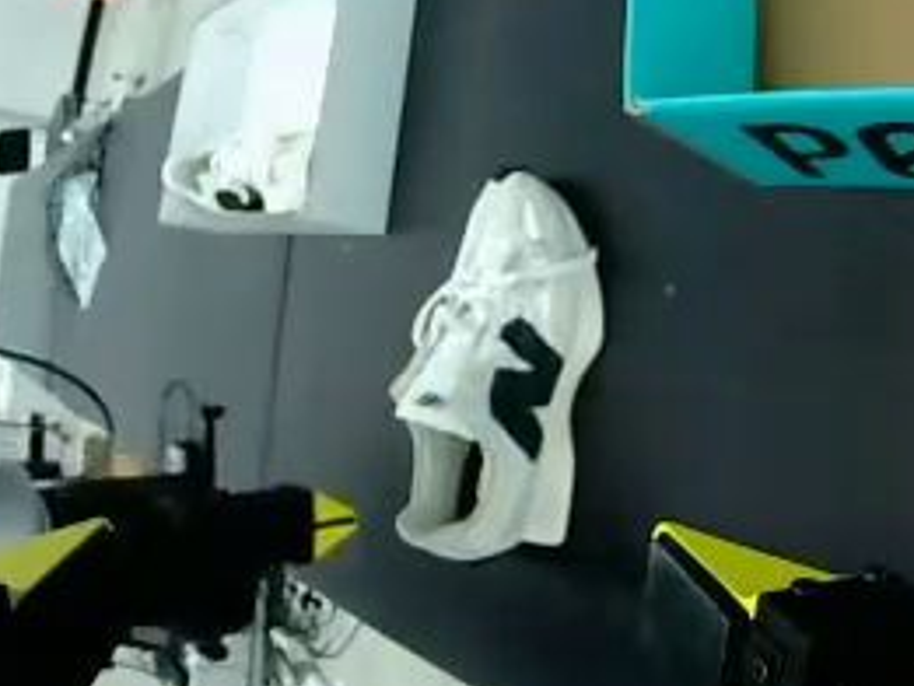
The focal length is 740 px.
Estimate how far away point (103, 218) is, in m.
1.56
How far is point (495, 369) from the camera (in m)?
0.50
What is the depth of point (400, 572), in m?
0.66
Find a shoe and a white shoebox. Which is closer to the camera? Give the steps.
Shoe: pixel (509, 327), depth: about 50.6 cm
White shoebox: pixel (299, 29), depth: about 89.9 cm
Comparison: 50.6 < 89.9
Closer to the camera: shoe
